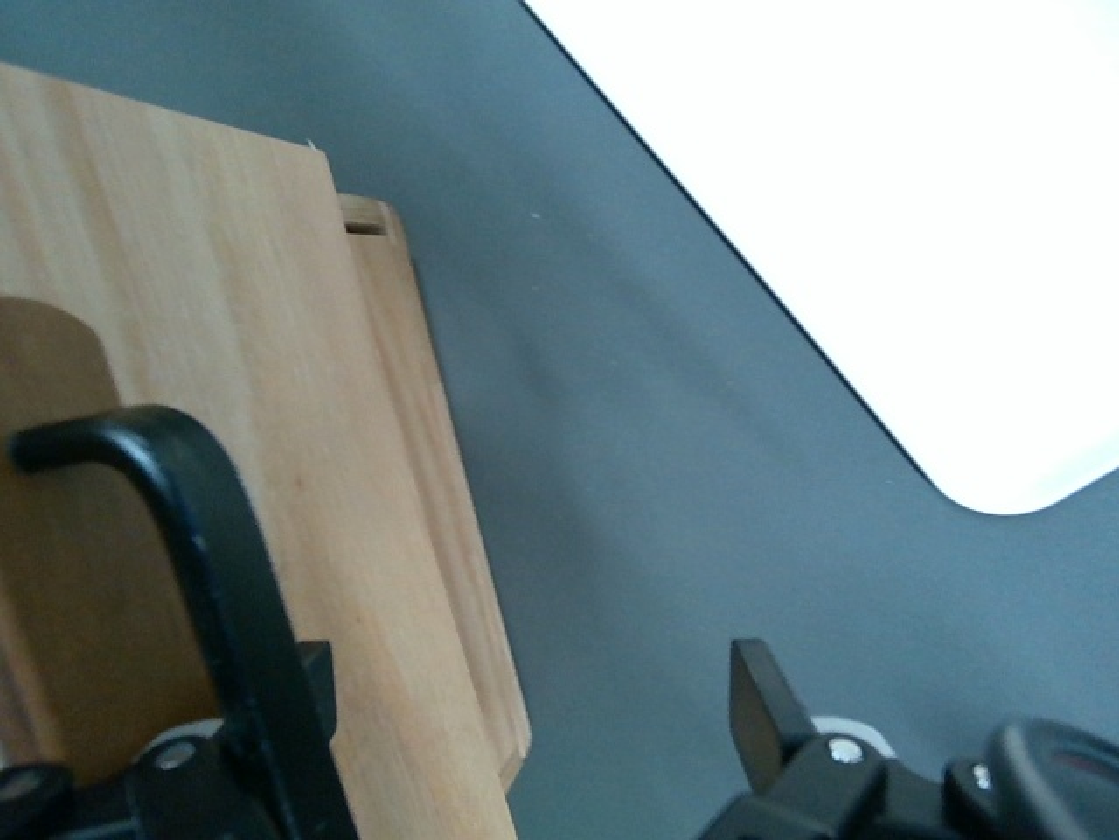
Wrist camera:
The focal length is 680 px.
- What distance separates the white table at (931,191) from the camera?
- It's about 11.6 inches away.
